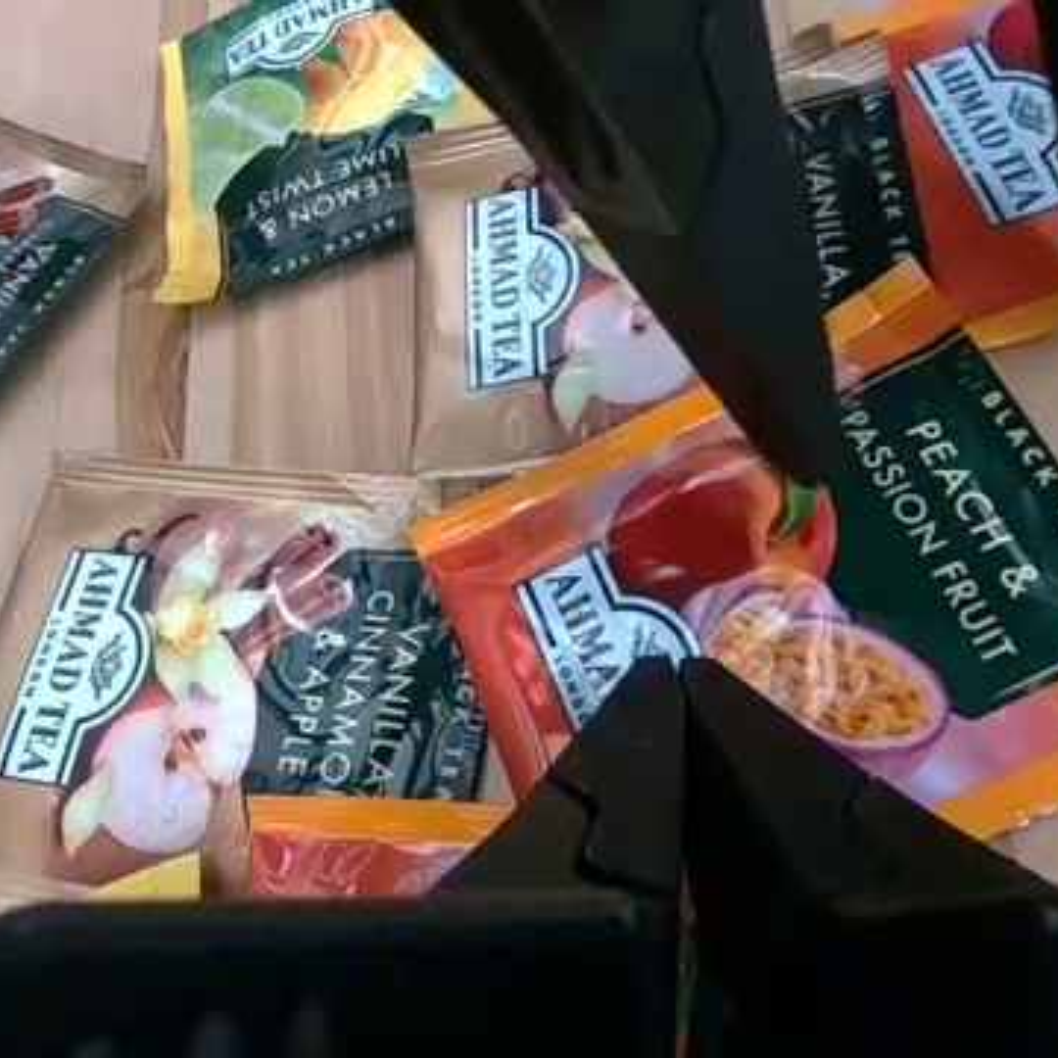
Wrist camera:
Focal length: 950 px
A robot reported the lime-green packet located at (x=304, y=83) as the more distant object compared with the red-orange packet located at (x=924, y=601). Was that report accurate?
yes
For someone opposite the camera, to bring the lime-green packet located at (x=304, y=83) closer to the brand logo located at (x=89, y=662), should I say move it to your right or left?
right
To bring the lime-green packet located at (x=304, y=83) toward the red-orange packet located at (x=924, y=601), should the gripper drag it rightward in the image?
yes
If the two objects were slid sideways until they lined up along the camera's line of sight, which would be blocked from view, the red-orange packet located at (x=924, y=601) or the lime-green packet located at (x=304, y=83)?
the lime-green packet
